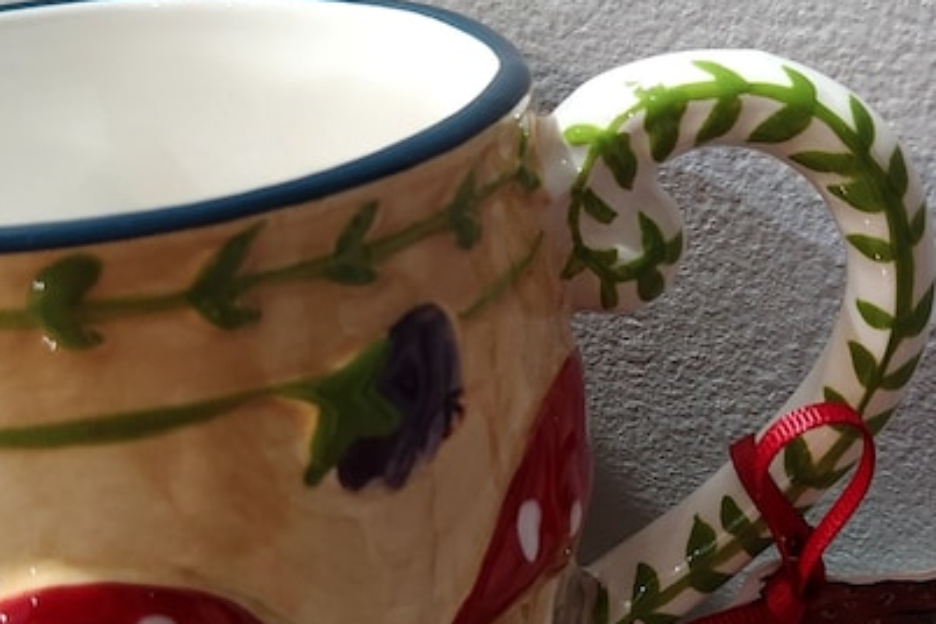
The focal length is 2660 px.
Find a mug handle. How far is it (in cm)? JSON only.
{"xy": [650, 254], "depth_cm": 28.9}
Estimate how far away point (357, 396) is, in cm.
25.7
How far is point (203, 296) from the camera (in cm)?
24.9
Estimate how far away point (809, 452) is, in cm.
30.3
